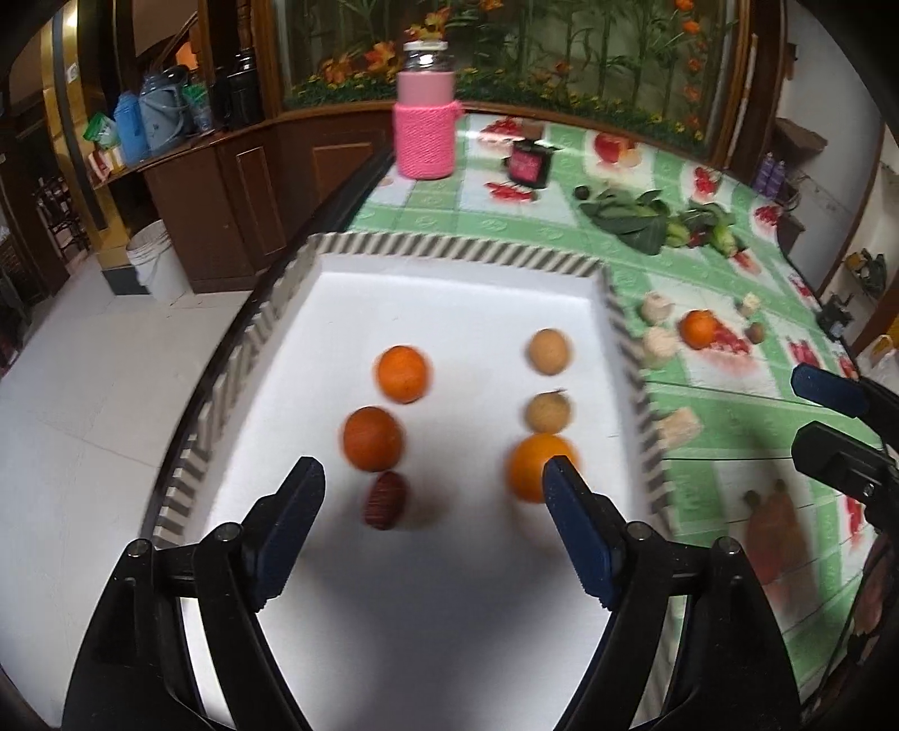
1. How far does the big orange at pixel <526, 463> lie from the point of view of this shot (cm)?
Approx. 14.5 cm.
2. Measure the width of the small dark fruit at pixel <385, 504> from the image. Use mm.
Approx. 18 mm.
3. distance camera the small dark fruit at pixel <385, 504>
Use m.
Approx. 0.144 m.
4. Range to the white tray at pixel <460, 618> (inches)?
Approx. 4.8 in.
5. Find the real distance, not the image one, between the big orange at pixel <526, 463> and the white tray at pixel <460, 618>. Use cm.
Approx. 7.7 cm.
